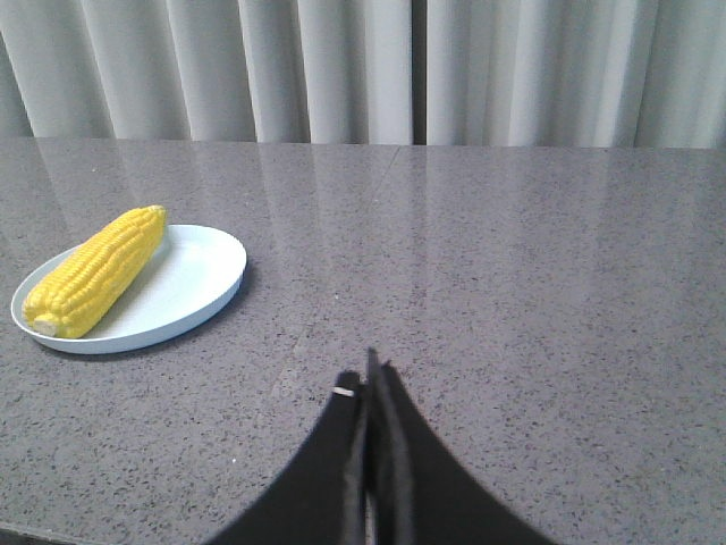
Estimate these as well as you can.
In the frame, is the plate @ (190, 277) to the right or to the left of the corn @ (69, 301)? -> right
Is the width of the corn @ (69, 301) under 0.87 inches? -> Nope
